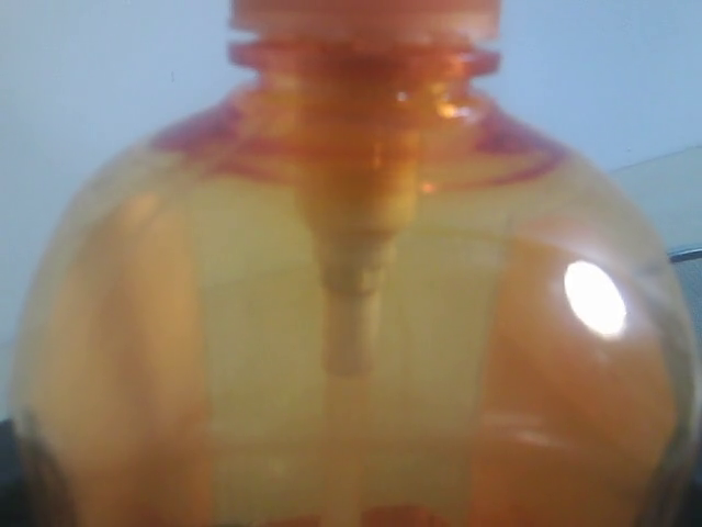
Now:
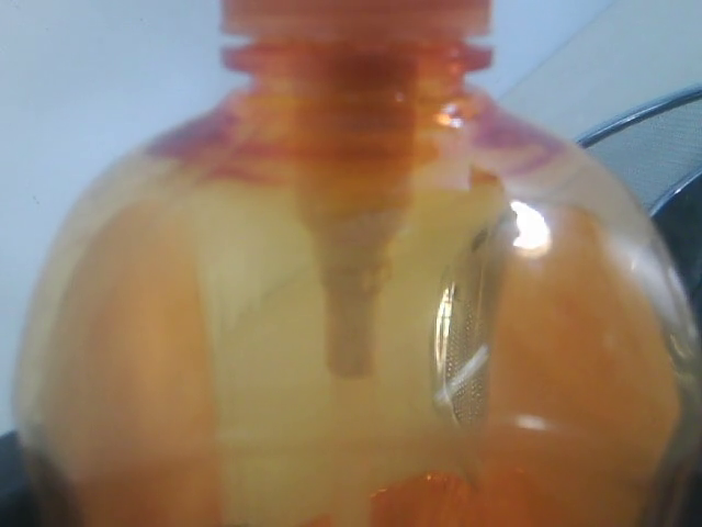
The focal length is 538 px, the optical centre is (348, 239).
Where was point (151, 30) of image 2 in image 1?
out of view
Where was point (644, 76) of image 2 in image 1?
out of view
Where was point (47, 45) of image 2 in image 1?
out of view
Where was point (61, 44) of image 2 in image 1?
out of view
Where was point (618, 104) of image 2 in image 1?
out of view
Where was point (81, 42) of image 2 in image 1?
out of view
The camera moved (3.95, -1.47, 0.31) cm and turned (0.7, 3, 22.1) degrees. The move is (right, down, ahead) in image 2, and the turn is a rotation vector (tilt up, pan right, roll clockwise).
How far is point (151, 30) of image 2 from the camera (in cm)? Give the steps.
Same point in image 1: out of view, so can't triangulate
Depth by eye: about 37.5 cm
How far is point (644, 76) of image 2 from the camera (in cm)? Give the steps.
Same point in image 1: out of view, so can't triangulate
Depth by eye: about 40.7 cm
